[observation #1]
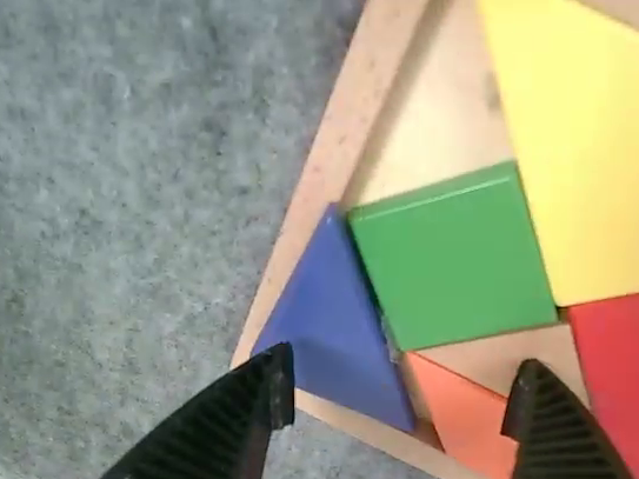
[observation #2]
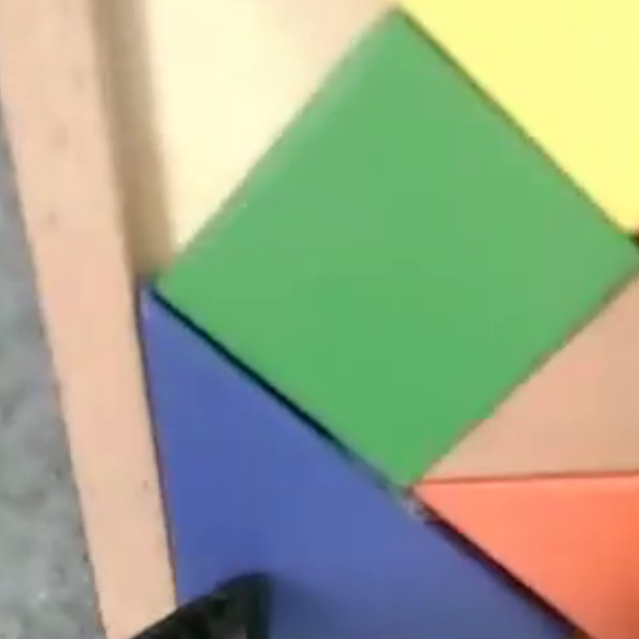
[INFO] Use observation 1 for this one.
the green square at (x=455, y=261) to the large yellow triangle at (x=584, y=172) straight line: 29 mm
